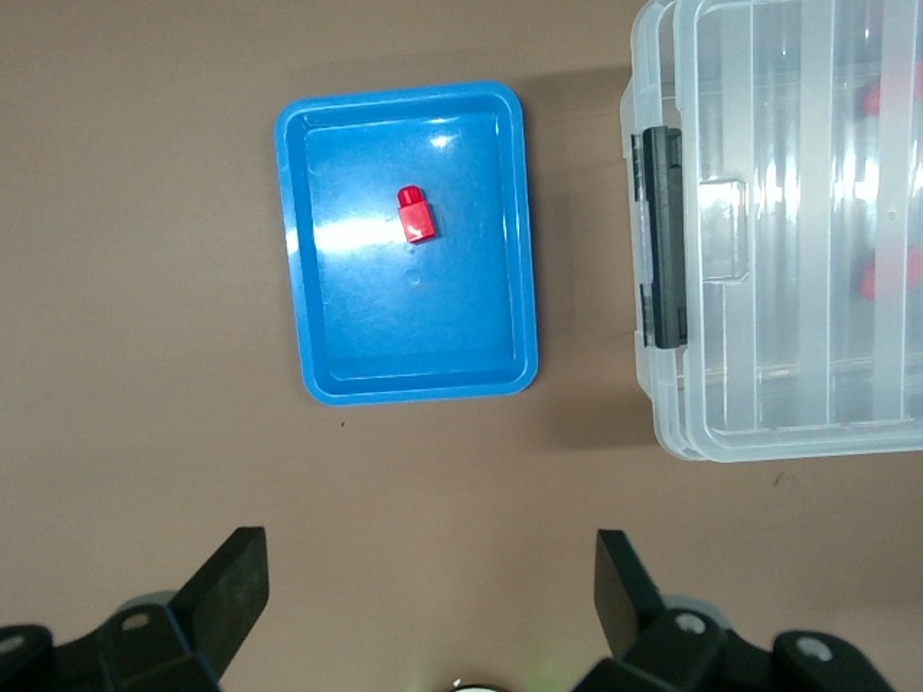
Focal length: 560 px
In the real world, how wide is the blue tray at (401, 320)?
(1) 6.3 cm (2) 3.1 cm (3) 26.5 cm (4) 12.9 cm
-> 3
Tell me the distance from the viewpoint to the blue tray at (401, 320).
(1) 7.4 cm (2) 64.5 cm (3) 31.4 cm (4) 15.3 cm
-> 2
